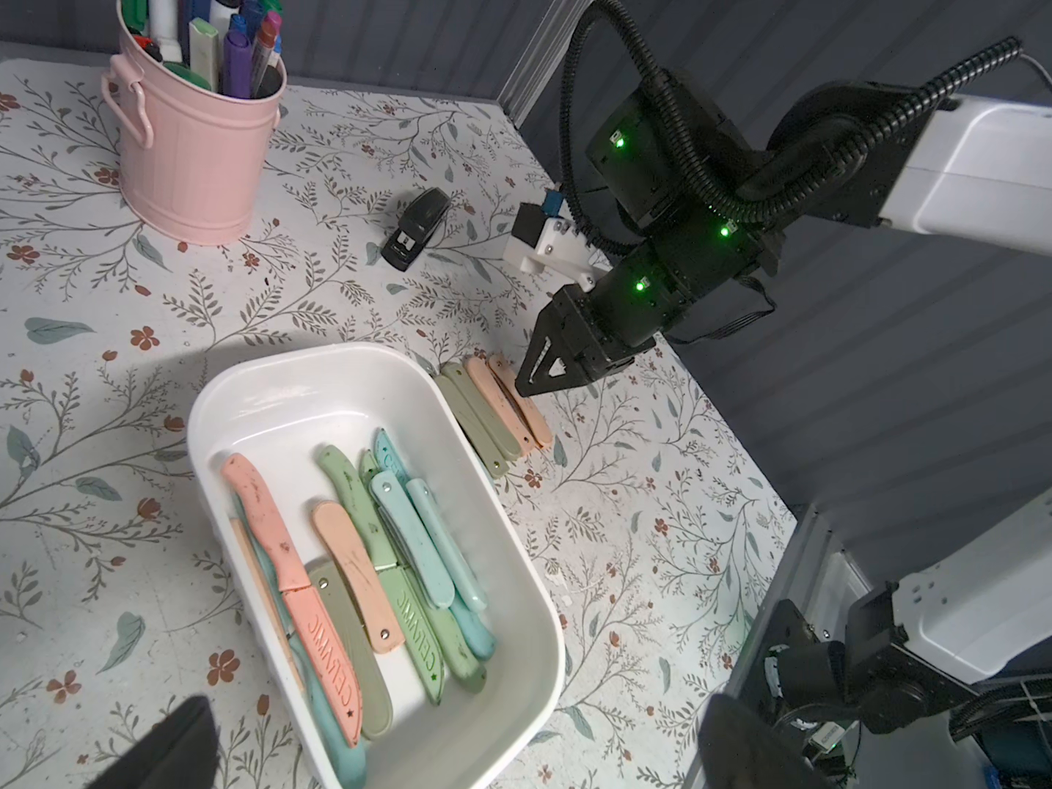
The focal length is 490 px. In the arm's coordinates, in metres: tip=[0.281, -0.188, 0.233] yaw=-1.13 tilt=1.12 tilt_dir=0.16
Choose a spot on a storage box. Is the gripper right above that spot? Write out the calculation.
Storage box: pixel (202, 426)
Where the gripper would land: (247, 758)
Gap right in the image: about -0.063 m
Gap up in the image: about 0.136 m
Image right, in the arm's axes = (cos(yaw), sin(yaw)) = (cos(-1.13), sin(-1.13)) = (0.427, -0.904)
Image up, in the arm's axes = (-sin(yaw), cos(yaw)) = (0.904, 0.427)
Move = gap right * image right + gap up * image up = -0.063 * (0.427, -0.904) + 0.136 * (0.904, 0.427) = (0.096, 0.115) m
New position = tip + move = (0.281, -0.188) + (0.096, 0.115) = (0.377, -0.073) m
Length of the move = sqrt(0.096^2 + 0.115^2) = 0.150 m
Lined up (within 0.02 m)? 0.150 >= 0.02, so no
